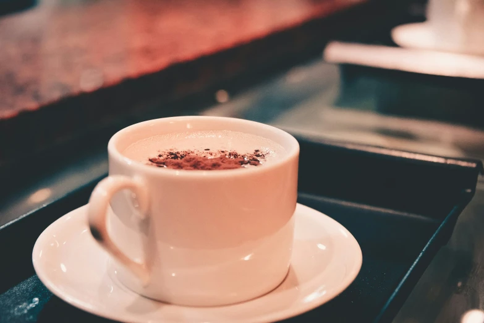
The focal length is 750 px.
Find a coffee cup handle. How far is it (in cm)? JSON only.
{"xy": [101, 217], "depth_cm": 31.6}
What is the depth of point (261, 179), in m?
0.332
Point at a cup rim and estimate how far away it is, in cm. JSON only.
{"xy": [200, 173], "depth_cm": 32.2}
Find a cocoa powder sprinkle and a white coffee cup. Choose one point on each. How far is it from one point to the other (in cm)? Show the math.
Cocoa powder sprinkle: at (205, 160), depth ≈ 35.5 cm
White coffee cup: at (198, 218), depth ≈ 32.7 cm
Difference in the image plane ≈ 2.5 cm
Depth difference = 35.5 - 32.7 = 2.8 cm
Total distance = √(difference in the image plane² + depth difference²) = √(2.5² + 2.8²) = 3.8 cm
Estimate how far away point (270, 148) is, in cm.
38.2
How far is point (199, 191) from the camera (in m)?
0.323
